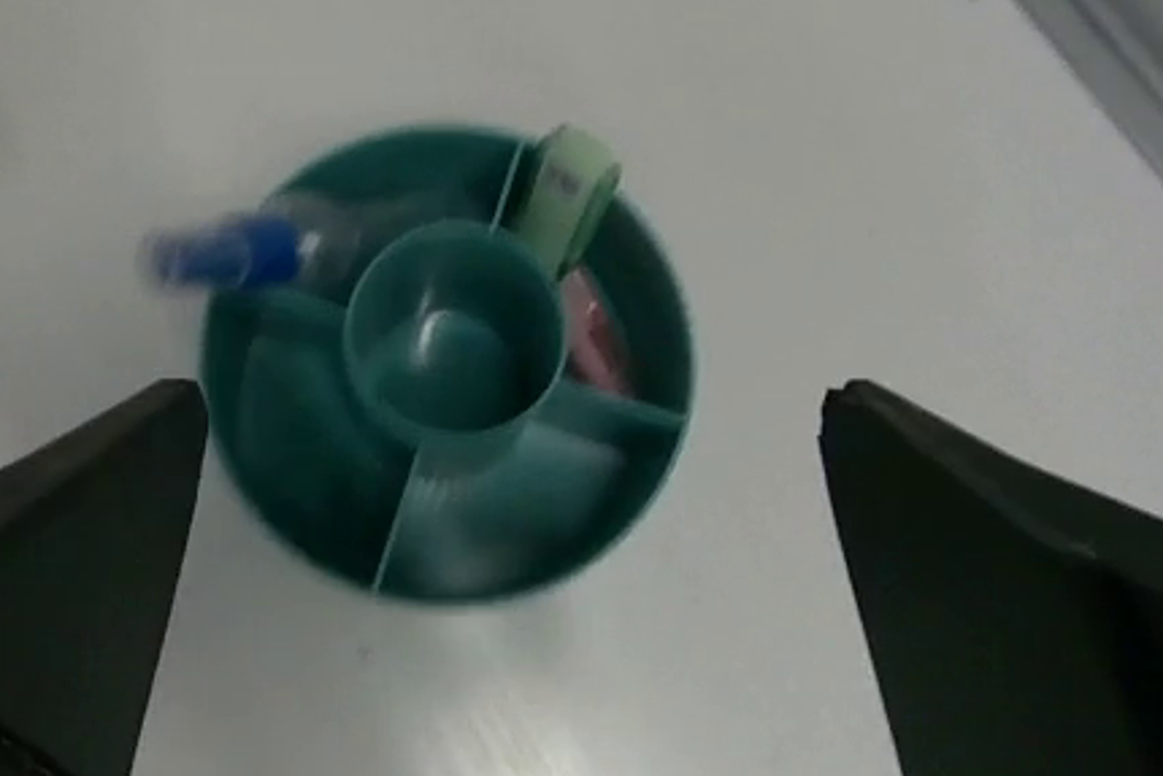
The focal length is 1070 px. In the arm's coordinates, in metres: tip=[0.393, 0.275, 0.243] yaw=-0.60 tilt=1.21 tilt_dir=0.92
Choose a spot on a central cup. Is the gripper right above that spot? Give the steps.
Central cup: pixel (453, 325)
Going straight down, the gripper lands at: (439, 544)
Offset right in the picture: about 0.002 m
Offset up in the picture: about 0.067 m
Picture right, in the arm's axes = (cos(yaw), sin(yaw)) = (cos(-0.60), sin(-0.60)) = (0.825, -0.565)
Picture up, in the arm's axes = (-sin(yaw), cos(yaw)) = (0.565, 0.825)
Move = offset right * picture right + offset up * picture up = 0.002 * (0.825, -0.565) + 0.067 * (0.565, 0.825) = (0.040, 0.054) m
Target = tip + move = (0.393, 0.275) + (0.040, 0.054) = (0.433, 0.329) m
Distance to move = sqrt(0.040^2 + 0.054^2) = 0.067 m
Lined up (within 0.02 m)? 0.067 >= 0.02, so no
